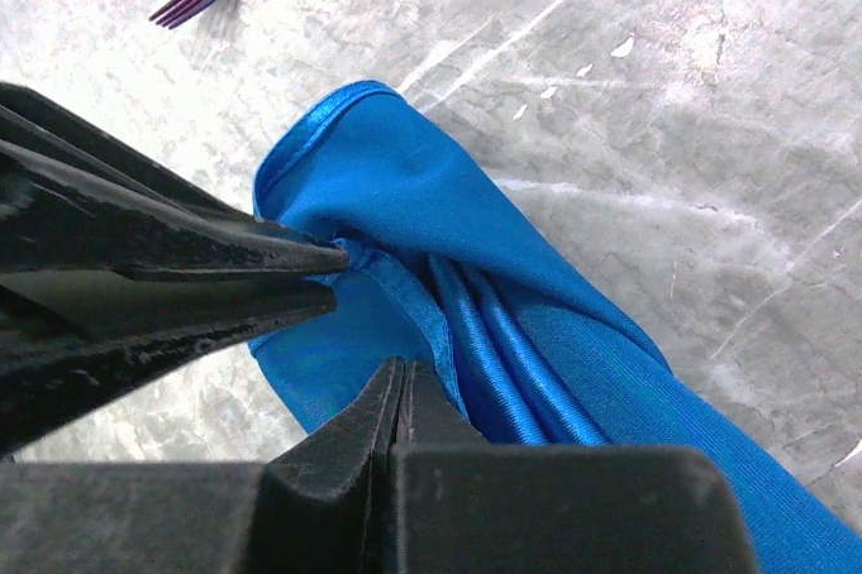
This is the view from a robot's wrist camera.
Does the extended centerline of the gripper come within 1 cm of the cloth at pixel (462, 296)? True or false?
false
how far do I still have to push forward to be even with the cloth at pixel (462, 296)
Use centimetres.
I'd say 0.8 cm.
